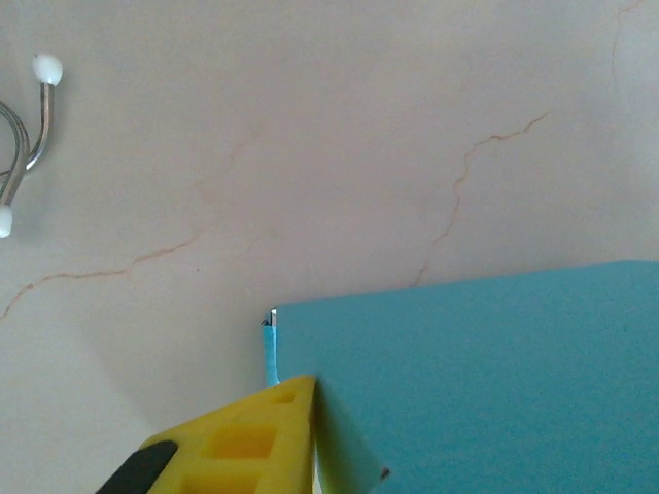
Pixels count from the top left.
The camera's distance to point 371,257 is greater than its distance to point 266,400 by 138 mm.
The range from the camera to point 358,166 is 222 mm.
Point 320,235 is at a depth of 211 mm.
Of point 183,430 and point 83,477, the shallower in depth is point 183,430.
The range from the camera to point 408,184 is 227 mm.
The real-world distance between point 408,184 and point 320,235 is approximately 59 mm.
Between point 266,400 and point 83,477, the distance is 147 mm.
The distance of point 371,257 from point 183,430 is about 158 mm.
